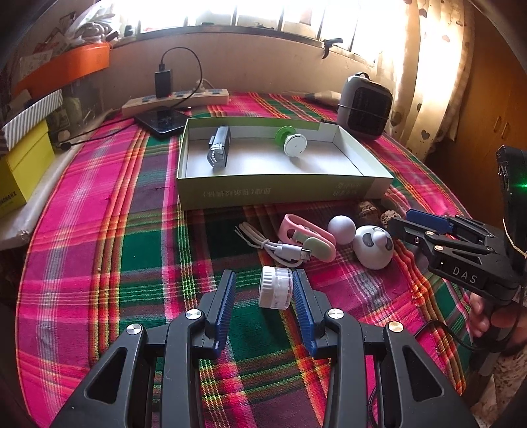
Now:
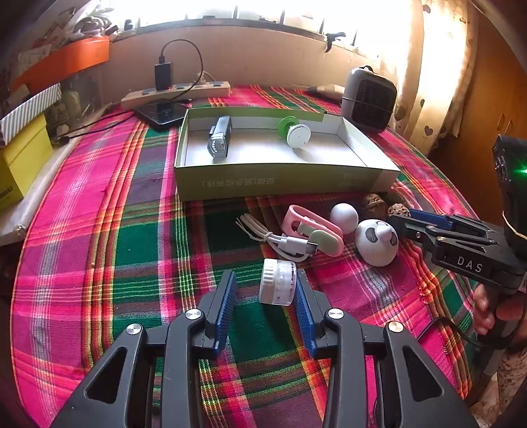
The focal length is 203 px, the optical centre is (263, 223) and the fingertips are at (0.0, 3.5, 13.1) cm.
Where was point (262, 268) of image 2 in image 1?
[260, 273]
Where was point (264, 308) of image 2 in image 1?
[263, 311]
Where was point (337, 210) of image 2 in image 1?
[335, 221]
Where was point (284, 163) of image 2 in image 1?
[279, 174]
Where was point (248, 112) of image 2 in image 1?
[247, 121]
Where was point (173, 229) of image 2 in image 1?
[175, 236]
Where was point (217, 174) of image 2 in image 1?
[216, 185]
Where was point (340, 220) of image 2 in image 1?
[337, 229]
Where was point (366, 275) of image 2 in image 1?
[358, 279]
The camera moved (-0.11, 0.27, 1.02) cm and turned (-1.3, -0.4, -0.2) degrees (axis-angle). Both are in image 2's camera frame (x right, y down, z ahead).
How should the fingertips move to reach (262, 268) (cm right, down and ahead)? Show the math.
Match in image 1: (260, 273)
Lens distortion: small
With the camera's turn undone = (260, 273) rotated by (1.3, 0.4, 0.2) degrees = (261, 268)
Parallax in x = 261 − 262 = -1 px, too small to triangulate
Depth by eye ≈ 13.8 cm
Right of the camera = (x − centre x) × depth / focal length = (262 − 263) × 13.8 / 203 = -0.1 cm
Down from the camera = (y − centre y) × depth / focal length = (268 − 223) × 13.8 / 203 = 3.1 cm
From the fingertips = (right, down, depth) − fingertips = (-0.1, 3.1, 13.8) − (0.0, 3.5, 13.1) = (-0.1, -0.4, 0.7) cm
If I closed now, would that point be between the fingertips? maybe
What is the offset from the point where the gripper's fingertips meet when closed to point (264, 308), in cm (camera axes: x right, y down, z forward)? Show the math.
Match in image 1: (263, 311)
Lens distortion: small
With the camera's turn undone = (263, 311) rotated by (1.3, 0.4, 0.2) degrees = (264, 306)
Parallax in y = 306 − 308 = -2 px, too small to triangulate
Depth by eye ≈ 12.0 cm
Right of the camera ≈ 0.1 cm
Down from the camera ≈ 5.3 cm
From the fingertips = (right, down, depth) − fingertips = (0.1, 5.3, 12.0) − (0.0, 3.5, 13.1) = (0.1, 1.8, -1.1) cm
If I closed now, would that point be between the fingertips? maybe
